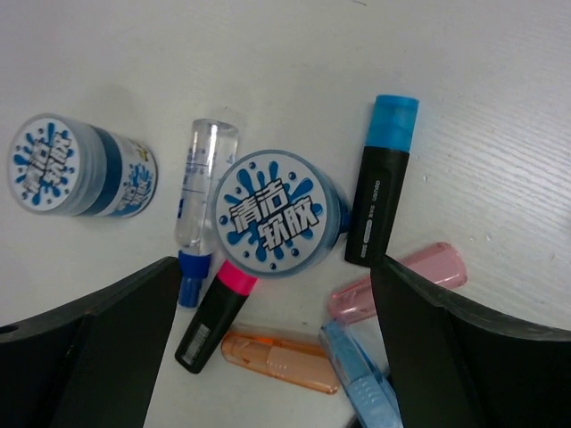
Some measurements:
### Is the blue-capped highlighter located at x=382, y=182 at less than 400 mm from the camera? Write 1 for yes and 0 for no.
1

### Which one is deeper in the image, the pink-capped highlighter located at x=214, y=317 or the round blue-and-white tub located at x=277, y=214?
the pink-capped highlighter

### Give me the range from the camera to the blue cap located at x=194, y=267.
237 mm

### Give the depth of pixel x=151, y=44 relative to the camera.
275 mm

### What's the z-distance of pixel x=531, y=133 from the camera?
202 mm

### Is pixel x=92, y=173 more remote from the camera than pixel x=94, y=220? Write 1 for yes and 0 for no.
0

### Pixel x=92, y=173 to the round blue-and-white tub located at x=277, y=214, how far?
124 mm

### What's the distance from my viewpoint to pixel x=27, y=388?
63 mm

